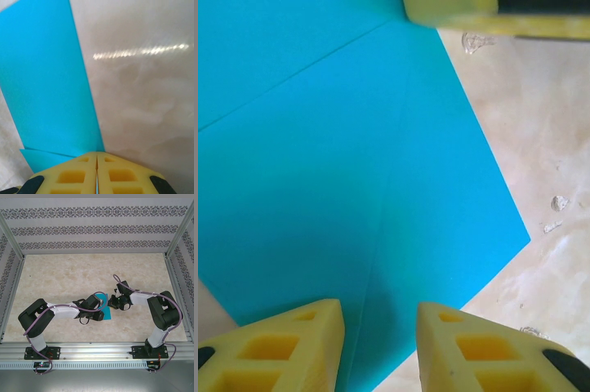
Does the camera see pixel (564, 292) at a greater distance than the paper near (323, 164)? yes
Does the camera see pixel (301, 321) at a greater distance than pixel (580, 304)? no
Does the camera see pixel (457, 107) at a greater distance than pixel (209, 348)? yes
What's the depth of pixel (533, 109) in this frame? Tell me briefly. Looks like 12.3 cm.
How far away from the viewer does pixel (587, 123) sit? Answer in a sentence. It's about 13.8 cm away.
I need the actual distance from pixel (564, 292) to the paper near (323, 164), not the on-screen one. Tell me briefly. roughly 11.5 cm
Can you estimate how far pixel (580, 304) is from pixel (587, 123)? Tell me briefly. Estimated: 7.8 cm.
